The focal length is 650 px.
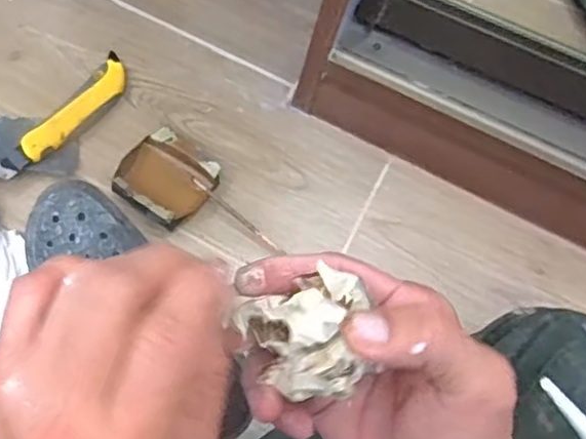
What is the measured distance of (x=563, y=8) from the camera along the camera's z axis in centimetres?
77.3

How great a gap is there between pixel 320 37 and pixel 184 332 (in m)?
0.429

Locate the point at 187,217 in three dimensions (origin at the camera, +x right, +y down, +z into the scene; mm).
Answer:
(-104, -3, 614)

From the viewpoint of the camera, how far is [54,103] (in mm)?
645

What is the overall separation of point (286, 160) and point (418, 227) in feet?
0.463

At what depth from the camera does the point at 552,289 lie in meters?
0.661

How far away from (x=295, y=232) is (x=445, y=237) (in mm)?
145

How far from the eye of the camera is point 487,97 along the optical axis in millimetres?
602

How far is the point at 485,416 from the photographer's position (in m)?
0.254

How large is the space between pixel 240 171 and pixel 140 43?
7.21 inches

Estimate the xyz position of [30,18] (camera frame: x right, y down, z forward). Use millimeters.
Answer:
(-294, -225, 670)

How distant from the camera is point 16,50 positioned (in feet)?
2.153

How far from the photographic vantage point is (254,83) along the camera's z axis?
2.248 ft

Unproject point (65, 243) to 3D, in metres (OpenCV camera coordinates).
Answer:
(-0.194, 0.020, 0.524)

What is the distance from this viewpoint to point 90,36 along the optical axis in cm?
67.3

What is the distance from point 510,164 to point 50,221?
0.414 m

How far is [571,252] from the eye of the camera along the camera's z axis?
2.210 feet
